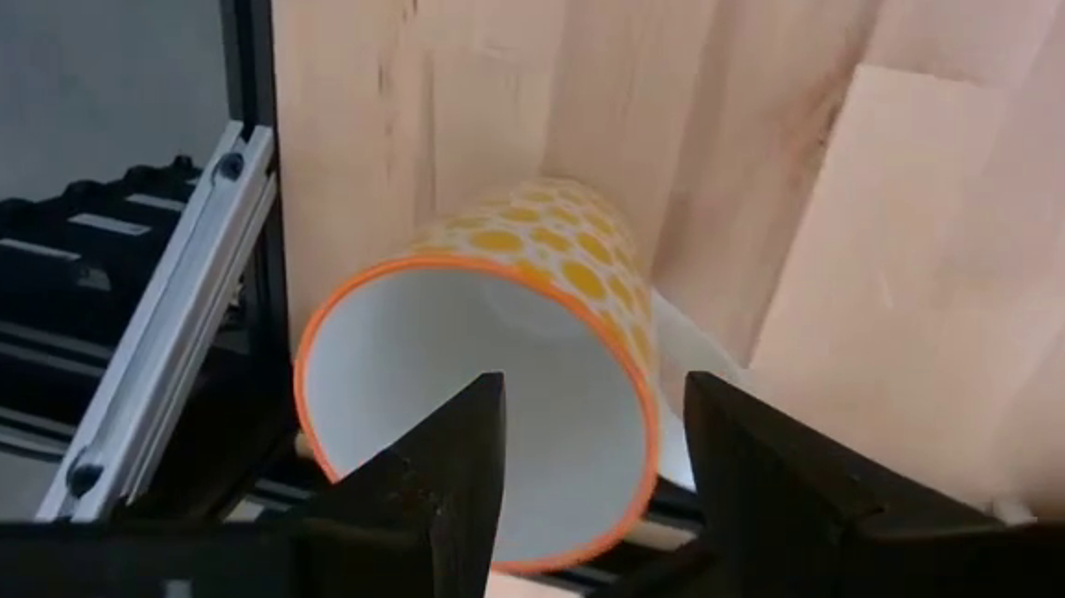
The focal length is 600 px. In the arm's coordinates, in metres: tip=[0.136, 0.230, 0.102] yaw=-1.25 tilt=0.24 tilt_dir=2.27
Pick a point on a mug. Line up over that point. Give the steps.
Mug: pixel (547, 268)
Spot straight below the gripper: (614, 342)
Error right in the picture ~ -0.015 m
Error up in the picture ~ 0.015 m
Picture right, in the arm's axes = (cos(yaw), sin(yaw)) = (cos(-1.25), sin(-1.25)) = (0.315, -0.949)
Picture up, in the arm's axes = (-sin(yaw), cos(yaw)) = (0.949, 0.315)
Move = error right * picture right + error up * picture up = -0.015 * (0.315, -0.949) + 0.015 * (0.949, 0.315) = (0.010, 0.019) m
New position = tip + move = (0.136, 0.230) + (0.010, 0.019) = (0.146, 0.249) m
Length of the move = sqrt(0.010**2 + 0.019**2) = 0.021 m
Lined up to begin with (within 0.02 m)? 0.021 >= 0.02, so no
